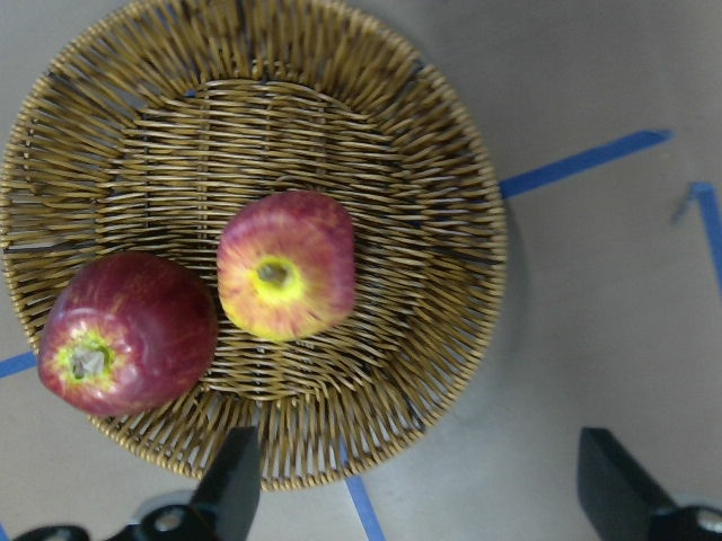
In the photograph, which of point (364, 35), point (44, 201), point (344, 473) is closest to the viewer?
point (364, 35)

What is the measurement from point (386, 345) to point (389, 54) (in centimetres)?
15.8

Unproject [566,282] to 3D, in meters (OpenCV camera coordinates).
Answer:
(0.113, 0.007, 0.303)

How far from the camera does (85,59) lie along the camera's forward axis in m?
0.250

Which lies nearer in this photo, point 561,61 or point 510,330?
point 561,61

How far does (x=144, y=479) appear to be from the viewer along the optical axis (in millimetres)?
345

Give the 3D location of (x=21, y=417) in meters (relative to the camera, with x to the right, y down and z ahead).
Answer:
(-0.224, 0.095, 0.336)

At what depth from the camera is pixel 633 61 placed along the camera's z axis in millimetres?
272

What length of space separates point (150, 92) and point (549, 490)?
33.2cm

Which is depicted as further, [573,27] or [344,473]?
[344,473]

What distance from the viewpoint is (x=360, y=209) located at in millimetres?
292

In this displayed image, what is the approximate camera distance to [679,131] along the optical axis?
0.919 feet

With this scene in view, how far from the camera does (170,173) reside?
11.34 inches

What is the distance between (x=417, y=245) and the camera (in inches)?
11.67

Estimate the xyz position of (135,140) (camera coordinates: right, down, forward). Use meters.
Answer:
(-0.126, -0.070, 0.282)

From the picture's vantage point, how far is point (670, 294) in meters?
0.302

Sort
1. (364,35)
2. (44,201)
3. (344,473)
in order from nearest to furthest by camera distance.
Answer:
(364,35) < (44,201) < (344,473)

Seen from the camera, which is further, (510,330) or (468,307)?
(510,330)

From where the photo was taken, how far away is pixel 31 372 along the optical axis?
32.8cm

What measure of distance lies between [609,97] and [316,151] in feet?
0.518

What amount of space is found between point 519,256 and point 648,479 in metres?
0.200

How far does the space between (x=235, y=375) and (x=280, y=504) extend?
0.098m

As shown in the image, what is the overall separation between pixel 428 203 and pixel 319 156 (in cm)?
6.4
